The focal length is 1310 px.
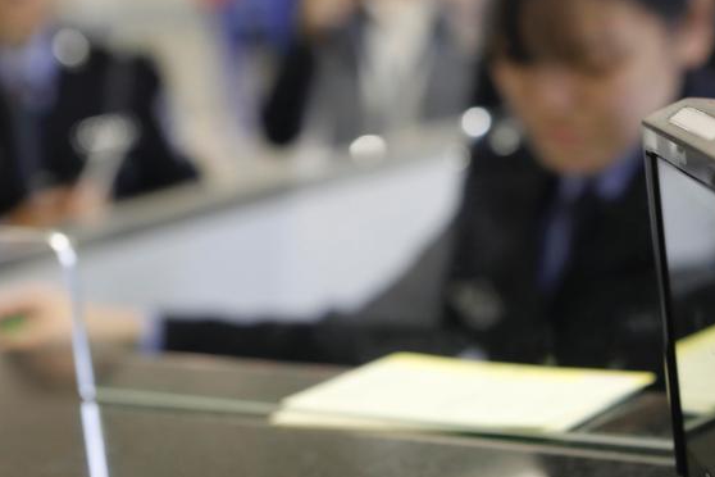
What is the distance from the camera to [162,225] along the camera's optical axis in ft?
6.90

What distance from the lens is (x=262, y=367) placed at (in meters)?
0.97

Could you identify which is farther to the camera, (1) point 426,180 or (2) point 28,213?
(2) point 28,213

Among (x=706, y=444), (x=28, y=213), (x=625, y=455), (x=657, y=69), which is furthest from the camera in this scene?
(x=28, y=213)

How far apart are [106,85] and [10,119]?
226 millimetres

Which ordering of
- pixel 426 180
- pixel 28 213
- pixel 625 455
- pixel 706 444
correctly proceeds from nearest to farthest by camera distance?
pixel 706 444 → pixel 625 455 → pixel 426 180 → pixel 28 213

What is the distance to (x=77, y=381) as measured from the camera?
0.96 metres

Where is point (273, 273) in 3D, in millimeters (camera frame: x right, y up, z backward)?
(-149, -63, -2346)

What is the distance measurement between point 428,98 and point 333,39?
1.28 feet

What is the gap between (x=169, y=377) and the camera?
0.95 metres

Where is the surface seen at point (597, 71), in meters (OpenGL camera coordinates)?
(0.28, 0.19, -1.51)

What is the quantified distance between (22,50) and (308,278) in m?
1.07

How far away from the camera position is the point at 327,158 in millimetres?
2713

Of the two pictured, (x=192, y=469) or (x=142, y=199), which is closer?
(x=192, y=469)

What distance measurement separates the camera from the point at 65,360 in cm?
103

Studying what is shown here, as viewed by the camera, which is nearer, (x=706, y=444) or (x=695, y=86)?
(x=706, y=444)

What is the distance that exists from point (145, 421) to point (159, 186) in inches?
81.4

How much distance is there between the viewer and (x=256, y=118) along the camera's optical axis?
4534 millimetres

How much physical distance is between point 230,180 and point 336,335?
4.81ft

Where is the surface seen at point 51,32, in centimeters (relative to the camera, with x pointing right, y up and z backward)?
(-76, 51, -334)

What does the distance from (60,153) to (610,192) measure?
184 cm

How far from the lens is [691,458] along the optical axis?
22.6 inches

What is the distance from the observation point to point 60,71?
3.04m
